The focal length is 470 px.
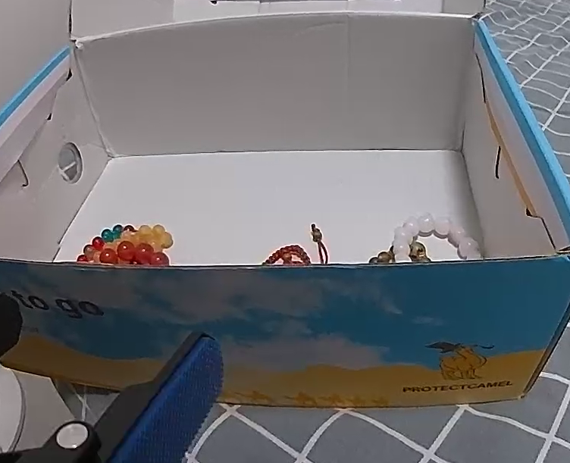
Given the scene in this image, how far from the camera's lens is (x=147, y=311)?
18.2cm

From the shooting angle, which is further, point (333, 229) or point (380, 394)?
point (333, 229)

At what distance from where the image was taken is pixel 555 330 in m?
0.164

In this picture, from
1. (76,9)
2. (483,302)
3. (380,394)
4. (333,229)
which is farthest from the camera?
(76,9)

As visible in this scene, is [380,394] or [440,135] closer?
[380,394]

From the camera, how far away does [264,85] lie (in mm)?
356

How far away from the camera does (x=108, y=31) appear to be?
40.5 centimetres

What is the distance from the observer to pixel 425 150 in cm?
37.1

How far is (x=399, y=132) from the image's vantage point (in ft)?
1.195

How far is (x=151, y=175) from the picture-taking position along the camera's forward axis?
39.9cm

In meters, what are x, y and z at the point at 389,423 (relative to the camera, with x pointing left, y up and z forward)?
(-0.047, -0.096, 0.214)

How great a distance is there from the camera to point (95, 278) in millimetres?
172

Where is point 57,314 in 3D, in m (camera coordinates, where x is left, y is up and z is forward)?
(0.109, -0.038, 0.199)

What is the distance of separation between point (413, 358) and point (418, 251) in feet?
0.367

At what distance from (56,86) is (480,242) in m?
0.346

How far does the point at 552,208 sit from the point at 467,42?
192 millimetres

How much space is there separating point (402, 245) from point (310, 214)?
78 mm

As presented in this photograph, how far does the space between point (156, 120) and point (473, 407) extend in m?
0.332

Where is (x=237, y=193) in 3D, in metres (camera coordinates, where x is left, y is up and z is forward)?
(0.038, 0.029, 0.364)

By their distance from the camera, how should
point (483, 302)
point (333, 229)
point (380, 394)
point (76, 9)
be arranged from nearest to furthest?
point (483, 302), point (380, 394), point (333, 229), point (76, 9)

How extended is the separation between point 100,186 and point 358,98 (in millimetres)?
239

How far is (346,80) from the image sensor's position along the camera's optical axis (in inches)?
13.44

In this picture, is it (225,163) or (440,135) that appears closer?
(440,135)
